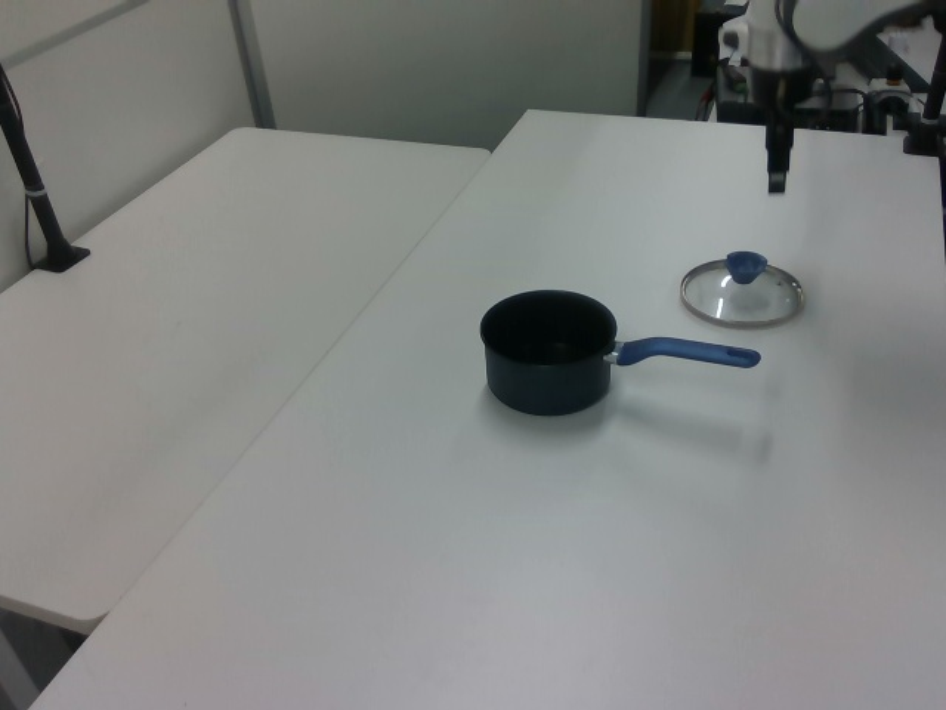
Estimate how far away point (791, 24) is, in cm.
97.4
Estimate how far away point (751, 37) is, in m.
1.103
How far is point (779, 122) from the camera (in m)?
1.145
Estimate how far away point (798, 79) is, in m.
1.112
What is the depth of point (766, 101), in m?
1.141
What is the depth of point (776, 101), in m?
1.133
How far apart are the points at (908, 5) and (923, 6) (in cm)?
1.4
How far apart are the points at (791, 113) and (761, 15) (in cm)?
16.0
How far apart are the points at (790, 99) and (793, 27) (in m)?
0.167
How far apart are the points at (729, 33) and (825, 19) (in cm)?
22.0
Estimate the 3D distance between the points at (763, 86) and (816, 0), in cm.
19.7
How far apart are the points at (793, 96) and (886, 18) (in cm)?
20.9
